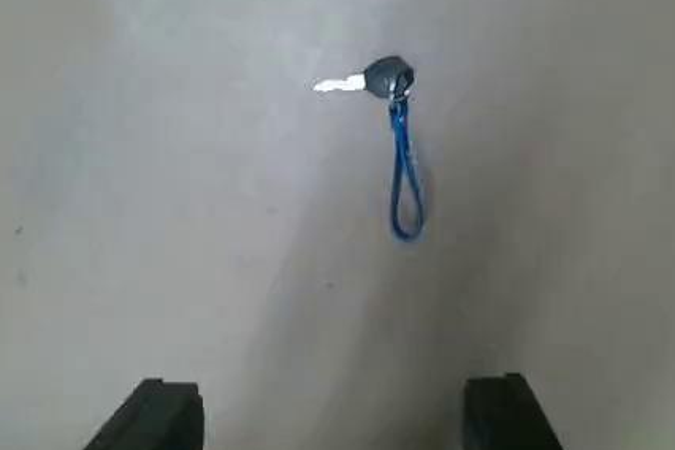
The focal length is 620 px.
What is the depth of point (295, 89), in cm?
42.0
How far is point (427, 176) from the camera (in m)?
0.434
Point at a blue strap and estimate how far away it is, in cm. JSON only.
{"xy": [396, 108], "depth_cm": 42.2}
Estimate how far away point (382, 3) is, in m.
0.411
